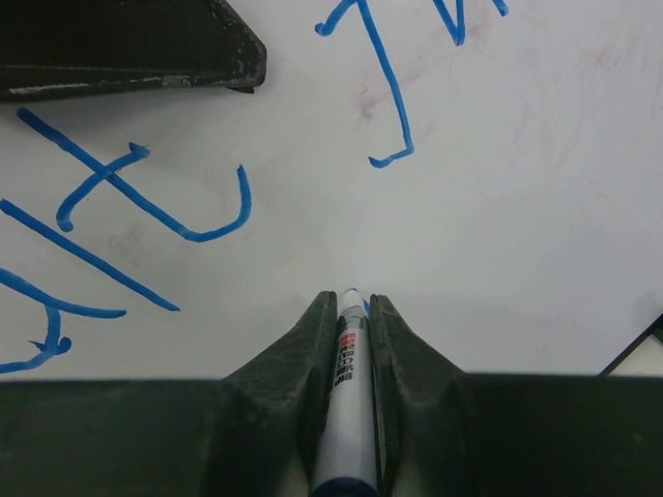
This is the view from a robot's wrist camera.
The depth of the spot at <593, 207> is 8.3 inches.
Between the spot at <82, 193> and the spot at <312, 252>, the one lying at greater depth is the spot at <312, 252>.
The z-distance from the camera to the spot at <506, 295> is 8.2 inches.
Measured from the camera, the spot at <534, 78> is 6.9 inches away.
